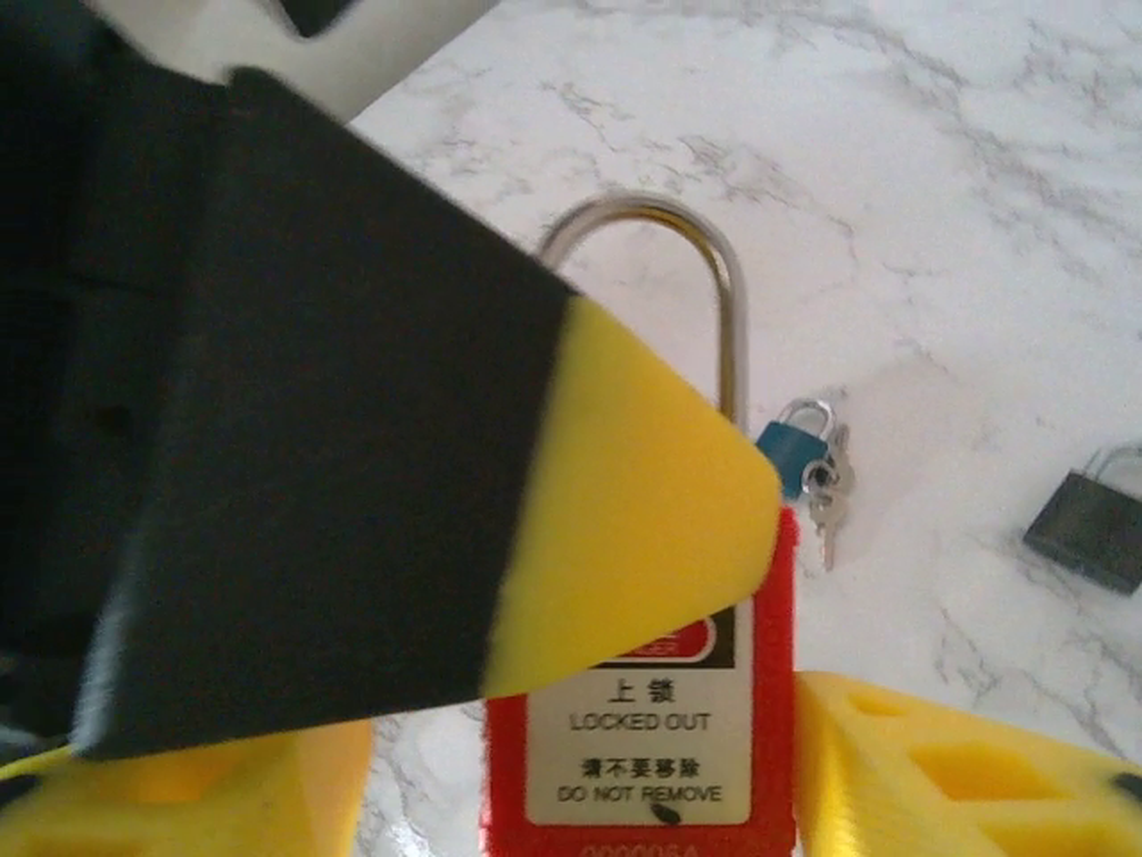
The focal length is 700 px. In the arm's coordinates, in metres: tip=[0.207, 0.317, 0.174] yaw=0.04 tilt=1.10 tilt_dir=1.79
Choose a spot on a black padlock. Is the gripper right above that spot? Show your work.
Black padlock: pixel (1089, 527)
Where the gripper would land: (575, 705)
Error right in the image ≈ 0.120 m
Error up in the image ≈ 0.080 m
Image right, in the arm's axes = (cos(yaw), sin(yaw)) = (cos(0.04), sin(0.04)) = (0.999, 0.040)
Image up, in the arm's axes = (-sin(yaw), cos(yaw)) = (-0.040, 0.999)
Move = error right · image right + error up · image up = 0.120 · (0.999, 0.040) + 0.080 · (-0.040, 0.999) = (0.117, 0.085) m
New position = tip + move = (0.207, 0.317) + (0.117, 0.085) = (0.324, 0.402) m
Length of the move = √(0.117² + 0.085²) = 0.145 m
Lined up (within 0.02 m)? 0.145 ≥ 0.02, so no
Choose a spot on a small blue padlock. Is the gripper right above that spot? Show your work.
Small blue padlock: pixel (787, 445)
Where the gripper would land: (575, 705)
Error right in the image ≈ 0.037 m
Error up in the image ≈ 0.131 m
Image right, in the arm's axes = (cos(yaw), sin(yaw)) = (cos(0.04), sin(0.04)) = (0.999, 0.040)
Image up, in the arm's axes = (-sin(yaw), cos(yaw)) = (-0.040, 0.999)
Move = error right · image right + error up · image up = 0.037 · (0.999, 0.040) + 0.131 · (-0.040, 0.999) = (0.032, 0.132) m
New position = tip + move = (0.207, 0.317) + (0.032, 0.132) = (0.239, 0.449) m
Length of the move = √(0.032² + 0.132²) = 0.136 m
Lined up (within 0.02 m)? 0.136 ≥ 0.02, so no
